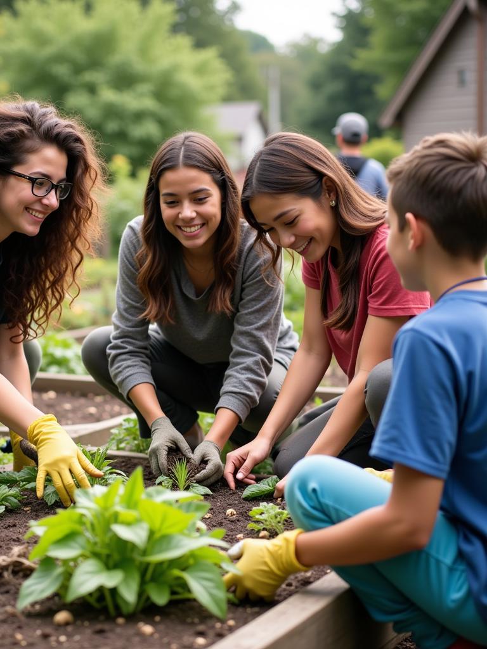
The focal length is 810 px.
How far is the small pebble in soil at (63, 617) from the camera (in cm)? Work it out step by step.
Edge pixels: (52, 618), (73, 618)
True size ≈ 5.0 cm
Apparent size = 73 − 52 = 21 px
Depth = focal length × true size ÷ apparent size = 810 × 5.0 ÷ 21 = 192.9 cm
